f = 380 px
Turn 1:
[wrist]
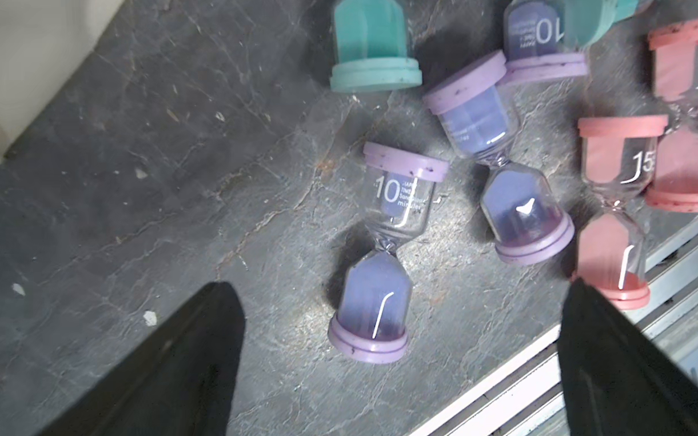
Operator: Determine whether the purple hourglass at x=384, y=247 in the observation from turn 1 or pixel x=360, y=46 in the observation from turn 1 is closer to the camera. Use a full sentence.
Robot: Of the purple hourglass at x=384, y=247 in the observation from turn 1 and pixel x=360, y=46 in the observation from turn 1, the camera is closer to pixel x=360, y=46 in the observation from turn 1.
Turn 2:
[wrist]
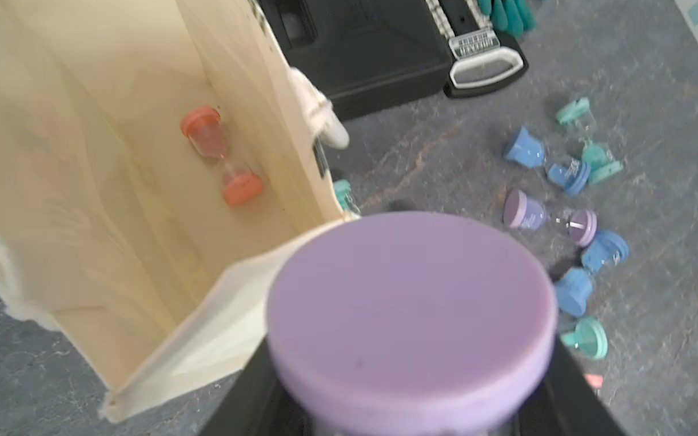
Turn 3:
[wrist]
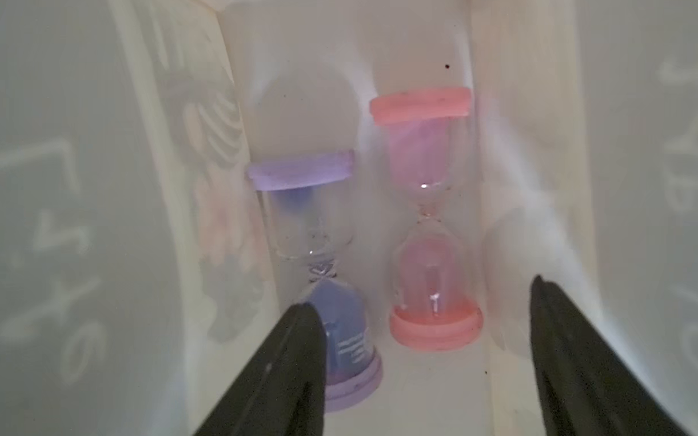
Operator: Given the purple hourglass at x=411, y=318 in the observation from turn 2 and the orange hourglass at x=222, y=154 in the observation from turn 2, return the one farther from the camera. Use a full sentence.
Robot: From the camera's viewpoint, the farther of the purple hourglass at x=411, y=318 in the observation from turn 2 and the orange hourglass at x=222, y=154 in the observation from turn 2 is the orange hourglass.
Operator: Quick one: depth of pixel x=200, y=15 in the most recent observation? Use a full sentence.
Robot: The distance from the camera to pixel x=200, y=15 in the most recent observation is 13 centimeters.
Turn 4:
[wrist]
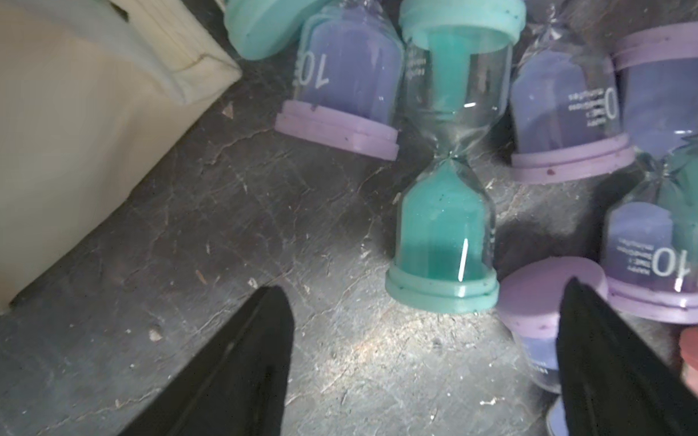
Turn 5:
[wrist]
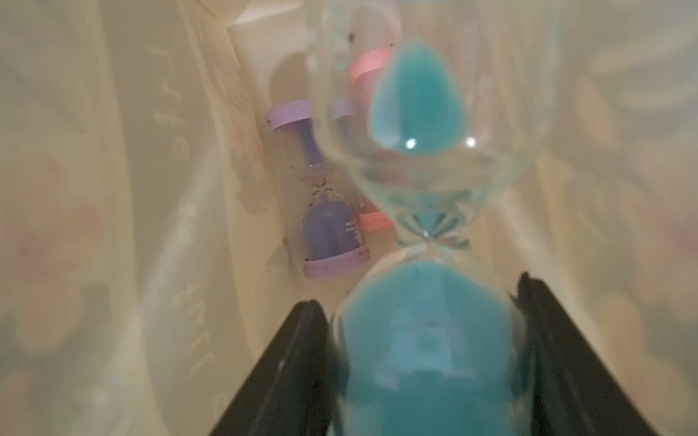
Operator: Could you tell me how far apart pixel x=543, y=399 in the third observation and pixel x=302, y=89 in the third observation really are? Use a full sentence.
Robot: A straight line from pixel x=543, y=399 in the third observation to pixel x=302, y=89 in the third observation would be 12 centimeters long.
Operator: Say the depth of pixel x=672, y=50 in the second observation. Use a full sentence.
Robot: Measured from the camera, pixel x=672, y=50 in the second observation is 58 centimeters away.
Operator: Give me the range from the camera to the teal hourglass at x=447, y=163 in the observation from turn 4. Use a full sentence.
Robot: Seen from the camera, the teal hourglass at x=447, y=163 in the observation from turn 4 lies at a depth of 14 centimeters.
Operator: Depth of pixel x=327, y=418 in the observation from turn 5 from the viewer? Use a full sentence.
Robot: The estimated depth of pixel x=327, y=418 in the observation from turn 5 from the camera is 8 centimeters.
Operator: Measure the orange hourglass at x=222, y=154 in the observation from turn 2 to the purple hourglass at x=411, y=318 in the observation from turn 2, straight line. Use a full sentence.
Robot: A string stretched from the orange hourglass at x=222, y=154 in the observation from turn 2 to the purple hourglass at x=411, y=318 in the observation from turn 2 would measure 40 centimeters.
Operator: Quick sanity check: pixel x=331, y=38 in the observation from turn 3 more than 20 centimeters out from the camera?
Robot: no
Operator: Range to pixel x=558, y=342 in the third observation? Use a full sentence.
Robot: Looking through the camera, pixel x=558, y=342 in the third observation is about 7 centimeters away.
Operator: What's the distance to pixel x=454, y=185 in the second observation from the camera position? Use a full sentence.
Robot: The distance between the camera and pixel x=454, y=185 in the second observation comes out to 47 centimeters.
